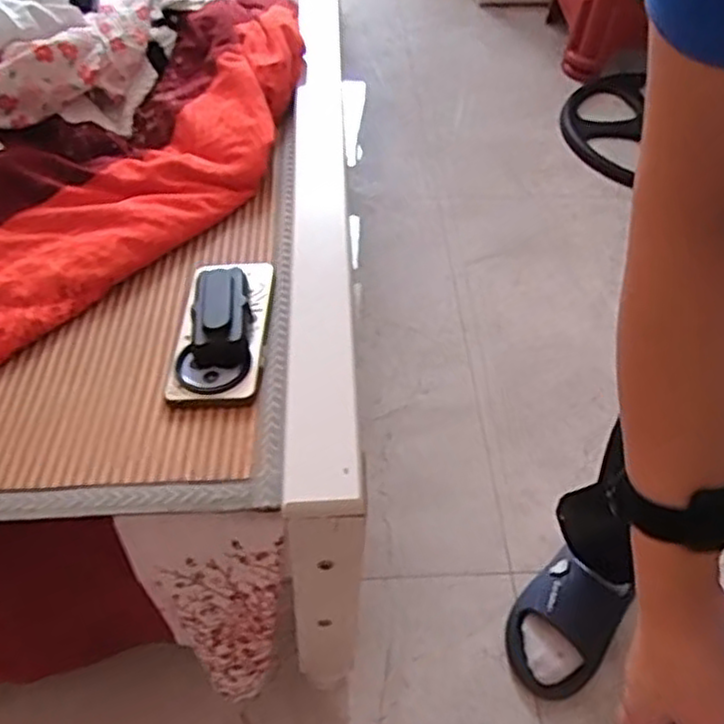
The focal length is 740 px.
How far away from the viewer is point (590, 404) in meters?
1.147

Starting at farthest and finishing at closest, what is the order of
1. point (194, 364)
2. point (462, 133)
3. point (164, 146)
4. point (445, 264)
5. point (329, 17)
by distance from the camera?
point (462, 133), point (445, 264), point (329, 17), point (164, 146), point (194, 364)

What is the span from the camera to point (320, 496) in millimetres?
534

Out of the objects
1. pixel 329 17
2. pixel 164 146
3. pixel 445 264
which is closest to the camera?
pixel 164 146

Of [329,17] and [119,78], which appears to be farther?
[329,17]

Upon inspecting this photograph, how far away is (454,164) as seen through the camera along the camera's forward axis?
1.592 metres

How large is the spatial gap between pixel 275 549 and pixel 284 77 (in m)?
0.584

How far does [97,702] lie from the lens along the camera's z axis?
0.861 meters

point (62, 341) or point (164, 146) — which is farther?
point (164, 146)

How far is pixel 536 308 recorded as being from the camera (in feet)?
4.238

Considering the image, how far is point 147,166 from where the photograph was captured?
78.4 cm

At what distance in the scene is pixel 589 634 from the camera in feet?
2.909

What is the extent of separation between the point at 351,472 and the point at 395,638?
45.0cm

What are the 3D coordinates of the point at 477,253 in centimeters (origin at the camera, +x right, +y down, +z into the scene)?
(21.7, -20.4, 138.4)

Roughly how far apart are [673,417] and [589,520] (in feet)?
1.851

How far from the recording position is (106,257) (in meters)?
0.715

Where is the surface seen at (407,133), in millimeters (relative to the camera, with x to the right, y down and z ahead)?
(103, -518, 1665)

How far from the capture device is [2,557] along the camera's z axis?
58.2cm

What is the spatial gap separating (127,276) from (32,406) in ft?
0.525

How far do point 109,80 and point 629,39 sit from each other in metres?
1.337

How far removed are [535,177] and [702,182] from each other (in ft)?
4.452

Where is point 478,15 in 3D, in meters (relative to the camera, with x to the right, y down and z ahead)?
(0.317, -0.942, 1.998)

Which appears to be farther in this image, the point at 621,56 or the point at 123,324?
the point at 621,56
